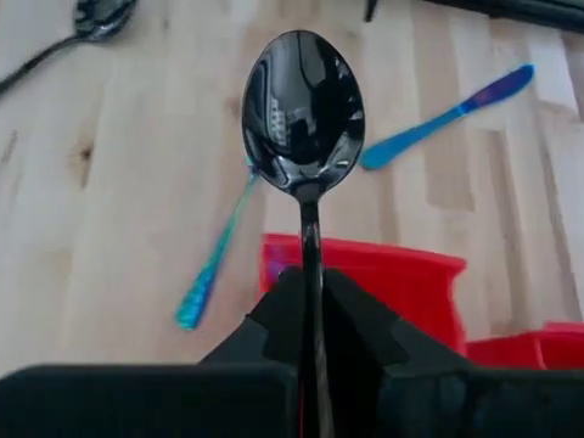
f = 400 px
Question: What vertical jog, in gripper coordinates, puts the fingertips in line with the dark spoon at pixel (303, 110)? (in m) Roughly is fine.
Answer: up by 0.04 m

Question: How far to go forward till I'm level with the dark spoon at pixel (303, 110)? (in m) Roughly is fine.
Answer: 0.03 m

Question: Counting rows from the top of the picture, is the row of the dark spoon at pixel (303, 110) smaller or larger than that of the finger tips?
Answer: smaller

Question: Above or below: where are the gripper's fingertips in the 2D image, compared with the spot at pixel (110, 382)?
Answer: above

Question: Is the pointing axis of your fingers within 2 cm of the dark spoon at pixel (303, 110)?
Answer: nope

